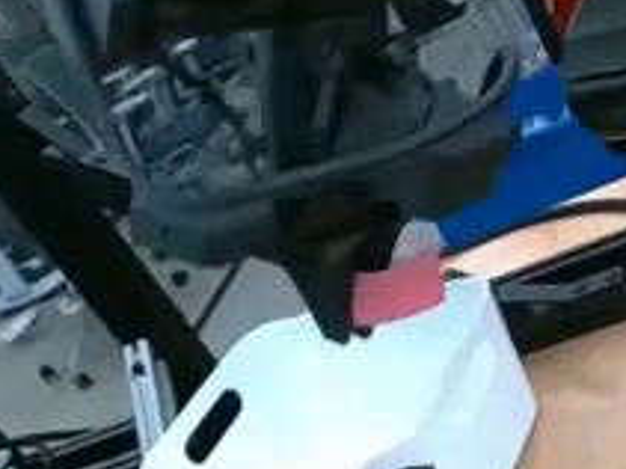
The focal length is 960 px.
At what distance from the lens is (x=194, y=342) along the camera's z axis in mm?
650

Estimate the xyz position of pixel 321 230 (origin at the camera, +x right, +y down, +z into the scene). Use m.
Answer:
(0.005, -0.001, 0.397)

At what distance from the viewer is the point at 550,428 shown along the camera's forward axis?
1.654ft

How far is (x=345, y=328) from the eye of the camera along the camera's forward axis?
44.3cm

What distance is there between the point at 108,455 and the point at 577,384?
0.39 m

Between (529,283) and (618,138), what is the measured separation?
132mm

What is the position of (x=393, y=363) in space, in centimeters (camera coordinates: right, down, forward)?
(4.7, 7.5, 56.0)

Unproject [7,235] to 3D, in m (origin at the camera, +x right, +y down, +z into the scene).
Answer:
(-1.054, 0.016, 3.603)

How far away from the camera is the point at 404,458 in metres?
0.43

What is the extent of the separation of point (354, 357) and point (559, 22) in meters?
2.19

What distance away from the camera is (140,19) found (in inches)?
13.27

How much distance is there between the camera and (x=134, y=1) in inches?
13.14

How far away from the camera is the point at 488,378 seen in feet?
1.59

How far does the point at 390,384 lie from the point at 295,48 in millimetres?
244

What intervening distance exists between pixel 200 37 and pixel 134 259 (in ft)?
0.91

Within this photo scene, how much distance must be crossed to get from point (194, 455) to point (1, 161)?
0.20 m

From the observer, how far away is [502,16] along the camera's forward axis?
106.65 inches

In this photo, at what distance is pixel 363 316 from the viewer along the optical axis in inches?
17.28
